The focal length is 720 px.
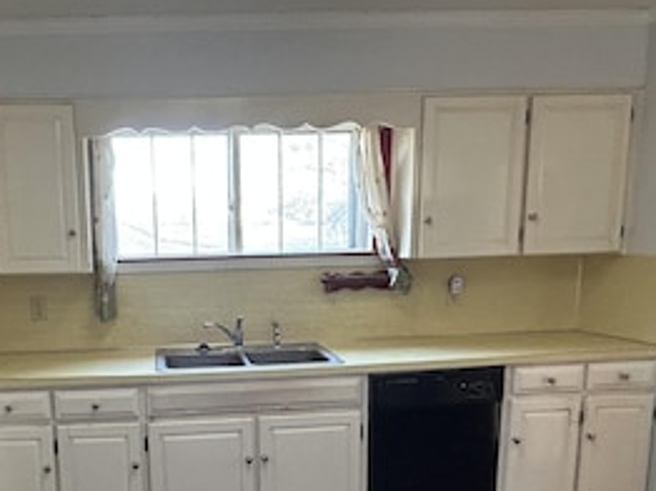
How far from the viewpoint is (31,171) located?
318cm

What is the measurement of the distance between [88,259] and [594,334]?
8.56 feet

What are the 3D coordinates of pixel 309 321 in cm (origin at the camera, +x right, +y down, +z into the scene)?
(-12, 41, 372)

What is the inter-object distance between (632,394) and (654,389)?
0.36 feet

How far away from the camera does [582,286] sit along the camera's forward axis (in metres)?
4.12

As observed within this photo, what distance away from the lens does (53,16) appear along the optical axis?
10.5 feet

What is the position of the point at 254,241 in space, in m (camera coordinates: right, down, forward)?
(-0.40, 0.00, 3.74)

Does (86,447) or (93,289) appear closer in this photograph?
(86,447)

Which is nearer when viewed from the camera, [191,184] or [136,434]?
[136,434]

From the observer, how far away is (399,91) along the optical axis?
142 inches

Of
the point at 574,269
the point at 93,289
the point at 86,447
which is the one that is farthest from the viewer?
the point at 574,269

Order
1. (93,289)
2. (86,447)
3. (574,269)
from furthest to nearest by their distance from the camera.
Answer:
(574,269) → (93,289) → (86,447)

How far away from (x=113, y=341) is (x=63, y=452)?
2.48 feet

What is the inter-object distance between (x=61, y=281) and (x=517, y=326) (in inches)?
94.6

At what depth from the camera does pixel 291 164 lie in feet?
12.6

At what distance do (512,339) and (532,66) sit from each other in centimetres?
131

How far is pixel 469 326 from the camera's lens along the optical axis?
396 cm

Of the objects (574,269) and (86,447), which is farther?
(574,269)

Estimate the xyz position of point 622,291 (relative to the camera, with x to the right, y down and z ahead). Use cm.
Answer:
(141, 27, 385)

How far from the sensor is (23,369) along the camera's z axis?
116 inches

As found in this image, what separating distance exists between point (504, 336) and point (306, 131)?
148 cm

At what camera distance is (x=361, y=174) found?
3.74 m

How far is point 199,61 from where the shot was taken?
3411 millimetres
